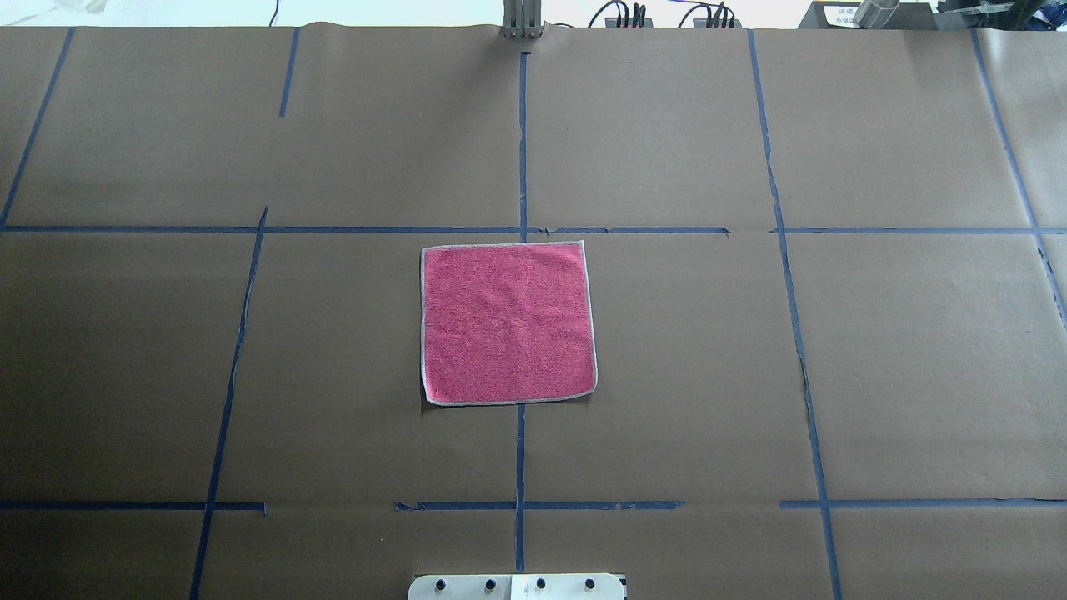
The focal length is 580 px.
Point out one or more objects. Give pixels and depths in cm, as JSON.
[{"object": "grey metal post", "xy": [523, 19], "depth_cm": 99.1}]
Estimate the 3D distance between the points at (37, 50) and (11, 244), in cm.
38.5
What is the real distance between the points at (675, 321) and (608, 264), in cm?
13.0
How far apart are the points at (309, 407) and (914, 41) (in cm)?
117.4
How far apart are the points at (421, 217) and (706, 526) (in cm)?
59.6
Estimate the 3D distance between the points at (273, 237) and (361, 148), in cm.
19.8
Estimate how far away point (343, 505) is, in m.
0.756
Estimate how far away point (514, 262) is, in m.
0.869
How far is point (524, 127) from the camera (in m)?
0.967
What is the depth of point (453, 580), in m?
0.711
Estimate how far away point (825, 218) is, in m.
0.905
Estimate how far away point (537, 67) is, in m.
1.014
